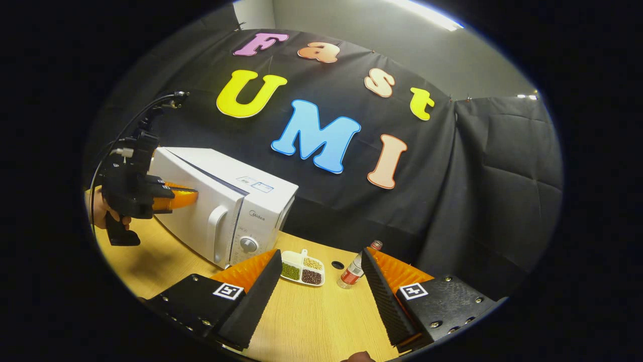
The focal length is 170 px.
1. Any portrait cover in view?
no
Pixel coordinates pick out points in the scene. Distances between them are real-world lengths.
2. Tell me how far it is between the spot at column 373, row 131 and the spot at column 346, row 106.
19.4 centimetres
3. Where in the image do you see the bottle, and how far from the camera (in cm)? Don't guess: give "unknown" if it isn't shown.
column 353, row 269, 38.9 centimetres
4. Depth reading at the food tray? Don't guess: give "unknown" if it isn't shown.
43.0 centimetres
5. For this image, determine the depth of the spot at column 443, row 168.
72.1 centimetres
